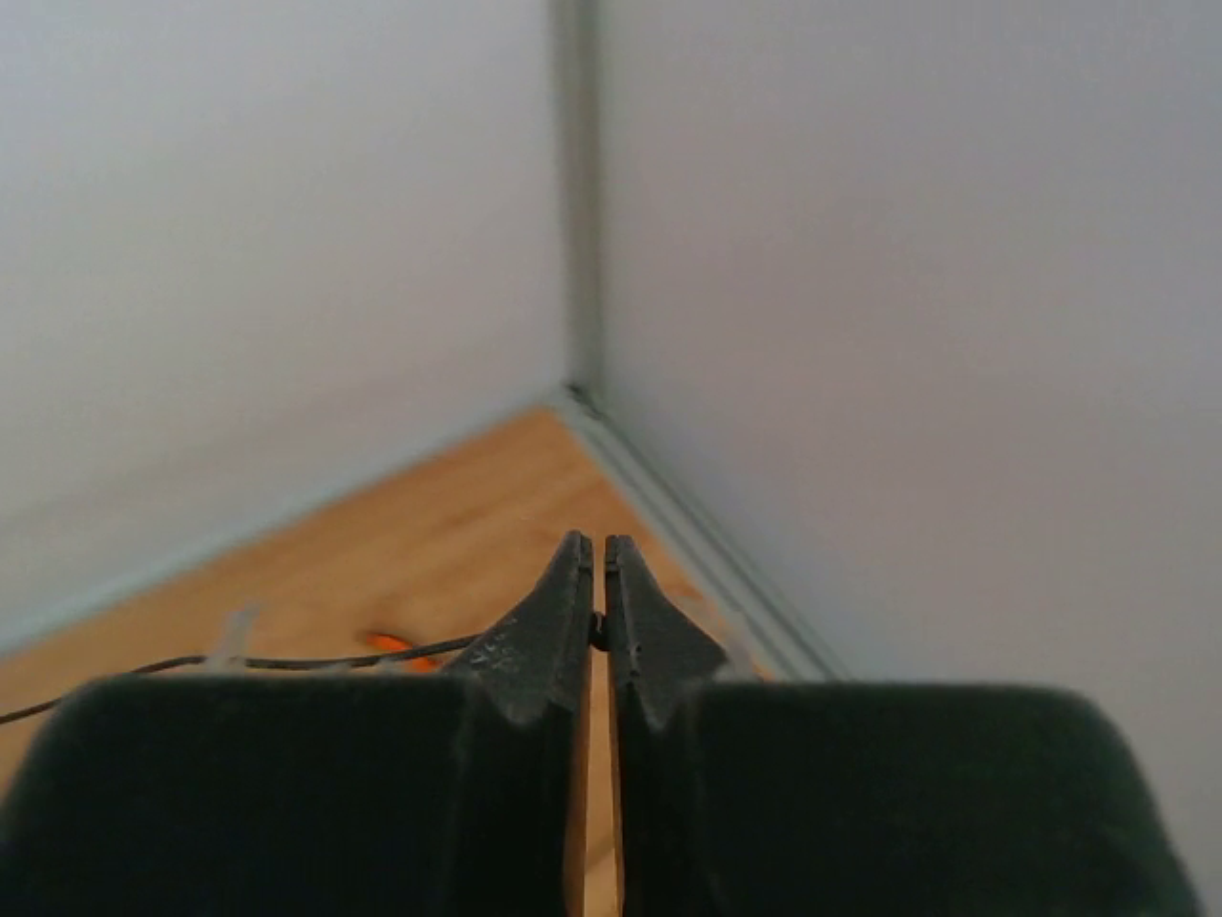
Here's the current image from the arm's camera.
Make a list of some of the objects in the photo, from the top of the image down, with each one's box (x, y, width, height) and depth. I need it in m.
- clear plastic object: [202, 606, 56, 68], 0.633 m
- orange plastic object: [361, 630, 80, 42], 0.627 m

